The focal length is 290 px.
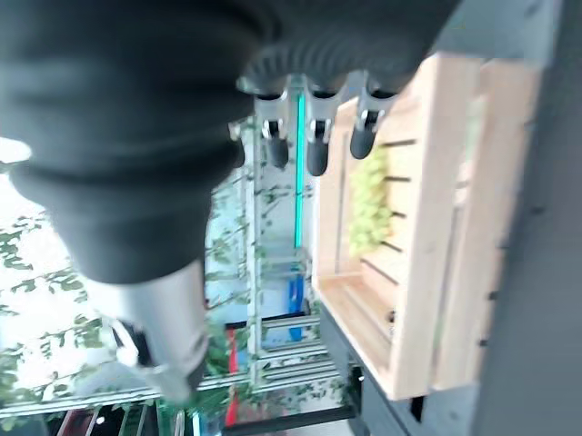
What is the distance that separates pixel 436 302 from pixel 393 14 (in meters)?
0.29

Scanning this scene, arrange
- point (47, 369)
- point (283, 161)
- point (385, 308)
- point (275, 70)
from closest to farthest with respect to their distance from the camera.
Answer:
point (275, 70)
point (283, 161)
point (385, 308)
point (47, 369)

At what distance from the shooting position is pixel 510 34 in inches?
11.46

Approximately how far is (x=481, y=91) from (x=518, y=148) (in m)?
0.07

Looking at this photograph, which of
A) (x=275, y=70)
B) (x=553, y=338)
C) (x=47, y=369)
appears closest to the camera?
(x=275, y=70)

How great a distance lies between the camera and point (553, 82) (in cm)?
25.8

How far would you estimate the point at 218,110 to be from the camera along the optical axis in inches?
2.16

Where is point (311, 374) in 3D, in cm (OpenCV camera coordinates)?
(16.9, 70.4, 141.5)

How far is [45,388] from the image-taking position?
1.39m

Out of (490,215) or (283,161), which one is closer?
(283,161)

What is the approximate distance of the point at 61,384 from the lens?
1.40 m

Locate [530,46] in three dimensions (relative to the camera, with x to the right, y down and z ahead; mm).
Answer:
(244, -178, 271)

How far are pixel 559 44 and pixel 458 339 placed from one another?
29.7 centimetres

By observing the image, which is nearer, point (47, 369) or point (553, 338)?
point (553, 338)

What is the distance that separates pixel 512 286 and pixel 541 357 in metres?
0.08

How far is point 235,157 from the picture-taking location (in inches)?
2.53

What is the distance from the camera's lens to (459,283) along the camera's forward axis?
296 millimetres

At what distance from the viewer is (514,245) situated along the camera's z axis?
29.8 cm

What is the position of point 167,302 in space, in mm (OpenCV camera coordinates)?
(-22, 14, 59)

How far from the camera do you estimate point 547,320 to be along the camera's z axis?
0.29m

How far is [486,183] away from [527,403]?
24.1cm

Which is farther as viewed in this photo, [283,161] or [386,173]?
[386,173]

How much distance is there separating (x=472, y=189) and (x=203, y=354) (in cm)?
29.7
